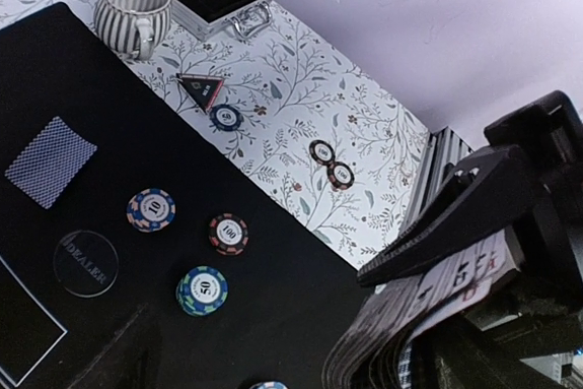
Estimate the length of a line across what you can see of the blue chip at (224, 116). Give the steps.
Real size ≈ 4.0 cm
Edges: (210, 111), (240, 123)
Size in the image = √((240 − 210)² + (123 − 111)²) = 32 px
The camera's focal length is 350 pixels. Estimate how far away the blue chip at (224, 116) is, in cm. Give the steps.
Distance from the camera = focal length × real size ÷ size in the image = 350 × 4.0 ÷ 32 = 43.8 cm
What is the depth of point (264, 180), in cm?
40.1
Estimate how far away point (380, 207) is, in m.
0.466
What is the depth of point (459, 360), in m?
0.067
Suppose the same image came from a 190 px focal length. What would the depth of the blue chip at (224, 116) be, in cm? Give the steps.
Distance from the camera = focal length × real size ÷ size in the image = 190 × 4.0 ÷ 32 = 23.8 cm
